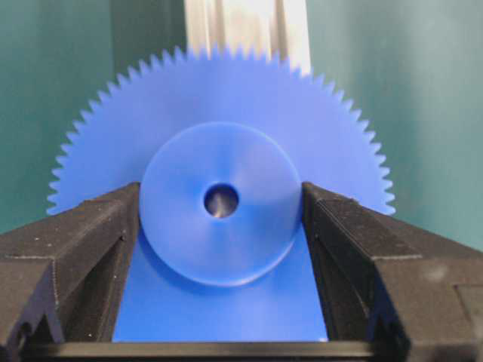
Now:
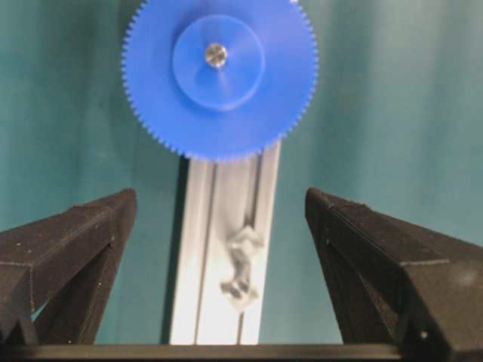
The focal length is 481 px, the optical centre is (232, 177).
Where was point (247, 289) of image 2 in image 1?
out of view
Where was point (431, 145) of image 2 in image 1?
out of view
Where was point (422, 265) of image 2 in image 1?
on the gripper
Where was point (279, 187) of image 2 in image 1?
hidden
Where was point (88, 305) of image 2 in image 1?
on the gripper
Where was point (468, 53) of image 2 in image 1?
out of view
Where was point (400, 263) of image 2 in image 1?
on the gripper
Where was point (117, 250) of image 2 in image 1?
on the gripper
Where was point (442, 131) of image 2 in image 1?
out of view
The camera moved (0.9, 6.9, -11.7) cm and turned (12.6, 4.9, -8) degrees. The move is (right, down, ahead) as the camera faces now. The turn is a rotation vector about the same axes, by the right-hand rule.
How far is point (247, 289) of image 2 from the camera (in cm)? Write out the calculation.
Same point in image 1: out of view, so can't triangulate
Depth ≈ 31.1 cm
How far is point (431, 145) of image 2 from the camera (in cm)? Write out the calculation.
Same point in image 1: out of view, so can't triangulate
Depth ≈ 33.0 cm
